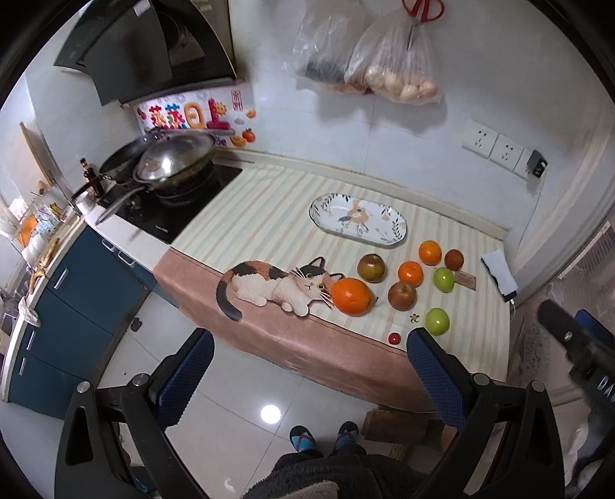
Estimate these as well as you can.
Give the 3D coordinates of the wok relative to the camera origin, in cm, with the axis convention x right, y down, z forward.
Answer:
(-40.8, -28.3, 57.4)
